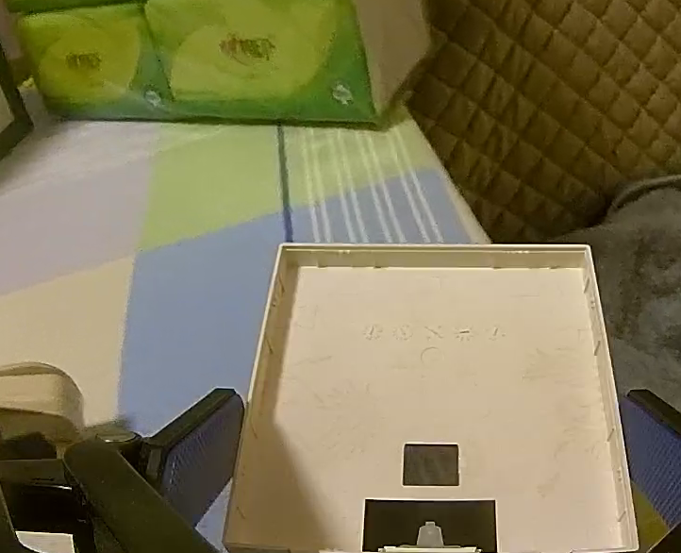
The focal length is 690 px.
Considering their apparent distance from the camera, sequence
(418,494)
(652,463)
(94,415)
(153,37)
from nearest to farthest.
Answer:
(652,463)
(418,494)
(94,415)
(153,37)

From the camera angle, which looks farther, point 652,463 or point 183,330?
point 183,330

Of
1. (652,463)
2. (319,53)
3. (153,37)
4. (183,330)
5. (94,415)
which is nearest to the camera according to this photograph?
(652,463)

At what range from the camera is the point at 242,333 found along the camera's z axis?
0.896 ft

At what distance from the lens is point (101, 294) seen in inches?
12.22

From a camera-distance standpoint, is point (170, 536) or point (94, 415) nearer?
point (170, 536)

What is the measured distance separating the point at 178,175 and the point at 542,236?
366 mm

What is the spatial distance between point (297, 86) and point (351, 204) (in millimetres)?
82

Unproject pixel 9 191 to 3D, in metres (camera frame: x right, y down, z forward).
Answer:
(-0.209, -0.050, 0.408)

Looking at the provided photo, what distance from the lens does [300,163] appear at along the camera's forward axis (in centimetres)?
35.5

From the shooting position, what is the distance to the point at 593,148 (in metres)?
0.584

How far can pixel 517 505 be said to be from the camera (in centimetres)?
12.3

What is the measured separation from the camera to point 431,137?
1.792ft

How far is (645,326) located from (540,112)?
198 mm

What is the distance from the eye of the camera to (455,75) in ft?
1.720

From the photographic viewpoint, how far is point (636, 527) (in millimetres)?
116

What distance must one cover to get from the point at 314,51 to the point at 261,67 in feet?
0.117

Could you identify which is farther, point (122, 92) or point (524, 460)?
point (122, 92)

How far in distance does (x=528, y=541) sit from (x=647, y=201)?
53.4 cm

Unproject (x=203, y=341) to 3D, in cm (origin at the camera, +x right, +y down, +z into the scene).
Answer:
(-5.4, 2.6, 27.4)

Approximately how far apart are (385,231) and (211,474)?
197mm

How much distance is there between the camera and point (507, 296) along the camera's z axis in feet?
0.526

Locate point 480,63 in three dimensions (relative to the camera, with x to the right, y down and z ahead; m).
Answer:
(0.107, -0.165, 0.525)
